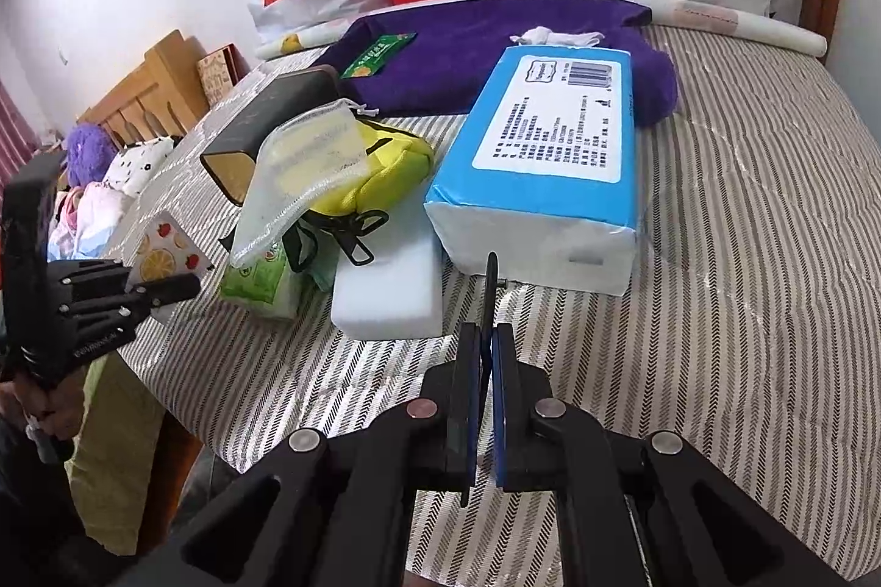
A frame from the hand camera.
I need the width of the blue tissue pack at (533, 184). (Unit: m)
Somewhere near 0.086 m.
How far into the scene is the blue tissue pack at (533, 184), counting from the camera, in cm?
I'd say 15.0 cm.
